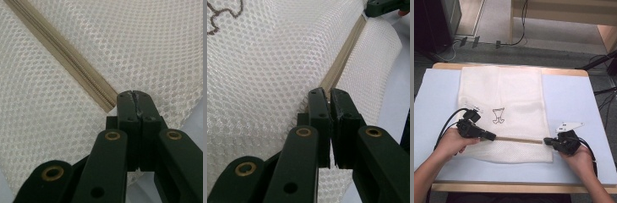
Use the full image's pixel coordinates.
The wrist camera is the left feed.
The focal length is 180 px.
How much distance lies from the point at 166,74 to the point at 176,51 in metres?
0.02

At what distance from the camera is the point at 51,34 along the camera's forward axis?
0.438 ft

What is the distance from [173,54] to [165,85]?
0.02 m

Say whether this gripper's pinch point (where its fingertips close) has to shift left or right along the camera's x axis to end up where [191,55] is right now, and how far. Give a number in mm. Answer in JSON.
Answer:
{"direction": "right", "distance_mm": 31}

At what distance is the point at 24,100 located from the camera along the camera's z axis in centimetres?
10.8

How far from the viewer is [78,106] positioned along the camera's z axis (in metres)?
0.10

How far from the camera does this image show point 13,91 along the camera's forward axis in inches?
4.43

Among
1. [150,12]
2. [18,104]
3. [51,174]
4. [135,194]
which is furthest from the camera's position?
[150,12]

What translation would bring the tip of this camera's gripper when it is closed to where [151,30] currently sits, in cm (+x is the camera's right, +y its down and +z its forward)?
(1.3, -5.5, 1.2)

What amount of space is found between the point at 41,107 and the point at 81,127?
0.03 m

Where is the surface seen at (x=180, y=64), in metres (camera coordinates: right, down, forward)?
(0.045, -0.021, 0.100)

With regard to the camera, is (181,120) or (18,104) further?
(18,104)

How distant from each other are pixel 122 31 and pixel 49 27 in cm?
5.3

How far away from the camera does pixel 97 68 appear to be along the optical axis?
0.366ft

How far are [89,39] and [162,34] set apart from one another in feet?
0.16

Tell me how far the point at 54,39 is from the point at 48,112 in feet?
0.19

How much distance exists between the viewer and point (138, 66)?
4.15 inches

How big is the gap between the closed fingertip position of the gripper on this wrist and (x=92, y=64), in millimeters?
40

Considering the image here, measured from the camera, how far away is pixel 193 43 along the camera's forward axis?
10.6 cm

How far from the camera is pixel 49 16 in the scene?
139 mm

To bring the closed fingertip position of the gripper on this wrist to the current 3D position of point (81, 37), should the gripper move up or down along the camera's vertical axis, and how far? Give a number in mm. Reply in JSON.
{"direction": "up", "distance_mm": 48}

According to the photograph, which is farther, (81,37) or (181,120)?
(81,37)

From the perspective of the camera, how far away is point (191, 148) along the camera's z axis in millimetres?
60

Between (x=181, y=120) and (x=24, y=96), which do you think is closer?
(x=181, y=120)

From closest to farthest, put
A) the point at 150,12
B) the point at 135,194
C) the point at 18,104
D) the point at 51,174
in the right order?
the point at 51,174 < the point at 135,194 < the point at 18,104 < the point at 150,12

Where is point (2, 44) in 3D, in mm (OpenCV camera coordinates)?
(-67, -39, 133)

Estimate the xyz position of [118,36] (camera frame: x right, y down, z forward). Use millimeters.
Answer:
(11, -43, 121)
